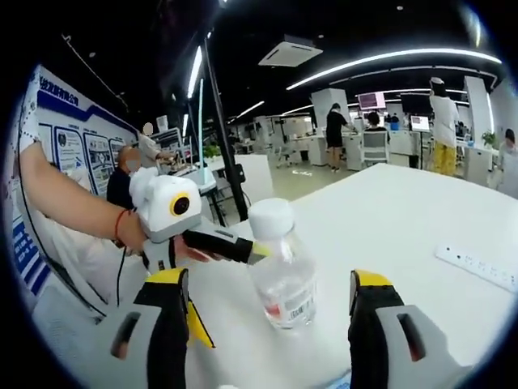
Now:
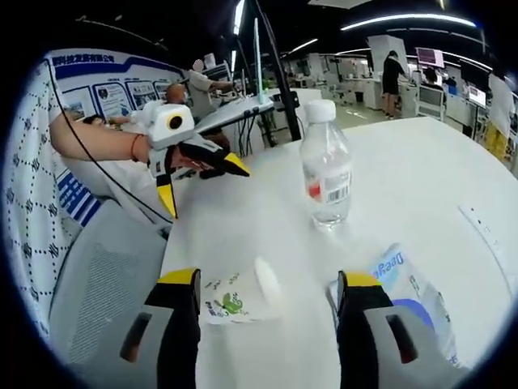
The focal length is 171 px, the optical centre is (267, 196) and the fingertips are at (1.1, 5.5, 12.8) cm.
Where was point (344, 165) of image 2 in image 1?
[305, 284]
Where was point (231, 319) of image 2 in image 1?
out of view
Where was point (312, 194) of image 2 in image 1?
[270, 312]
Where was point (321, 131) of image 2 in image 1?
[276, 247]
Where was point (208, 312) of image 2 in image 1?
out of view
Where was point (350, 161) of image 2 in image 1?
[312, 276]
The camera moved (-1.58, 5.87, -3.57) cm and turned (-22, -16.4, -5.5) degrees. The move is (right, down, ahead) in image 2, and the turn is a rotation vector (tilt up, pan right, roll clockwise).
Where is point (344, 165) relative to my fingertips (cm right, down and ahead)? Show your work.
Match in image 1: (305, 284)
Lens distortion: too large to triangulate
Depth ≈ 16.7 cm
Right of the camera ≈ 8.2 cm
Down from the camera ≈ -3.3 cm
From the fingertips = (right, down, depth) - fingertips = (8.2, -3.3, 16.7) - (1.1, 5.5, 12.8) = (7.1, -8.8, 3.9) cm
If I closed now, would that point be between the fingertips? no
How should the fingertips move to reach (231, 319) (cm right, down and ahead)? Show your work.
Match in image 1: out of view, so can't triangulate
Depth ≈ 13.7 cm
Right of the camera ≈ -3.6 cm
Down from the camera ≈ 12.4 cm
From the fingertips = (right, down, depth) - fingertips = (-3.6, 12.4, 13.7) - (1.1, 5.5, 12.8) = (-4.7, 6.9, 0.9) cm
If I closed now, would that point be between the fingertips? no
